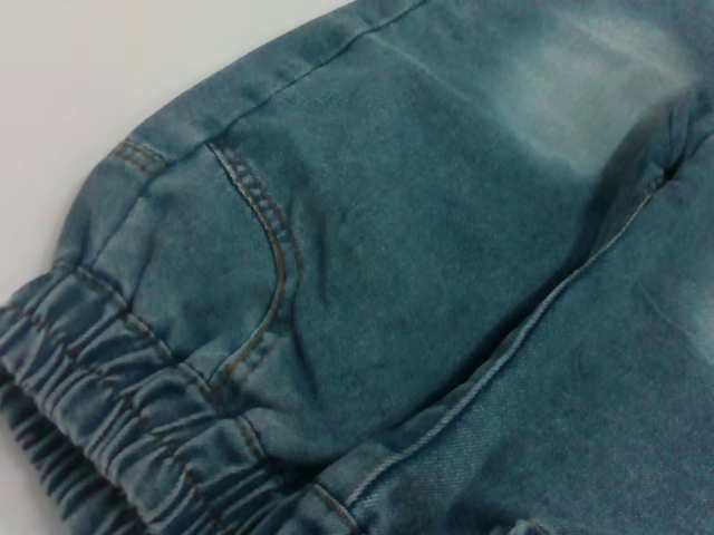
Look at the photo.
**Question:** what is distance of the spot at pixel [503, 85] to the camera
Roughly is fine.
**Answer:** Around 367mm

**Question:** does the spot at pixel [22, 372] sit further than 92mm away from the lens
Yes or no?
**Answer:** Yes

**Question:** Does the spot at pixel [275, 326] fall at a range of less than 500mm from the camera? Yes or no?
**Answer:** Yes

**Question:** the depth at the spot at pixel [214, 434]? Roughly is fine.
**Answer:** Around 231mm

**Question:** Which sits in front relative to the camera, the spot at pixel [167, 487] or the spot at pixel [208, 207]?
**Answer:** The spot at pixel [167, 487]

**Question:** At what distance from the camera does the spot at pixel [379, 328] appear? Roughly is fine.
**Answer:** Around 275mm

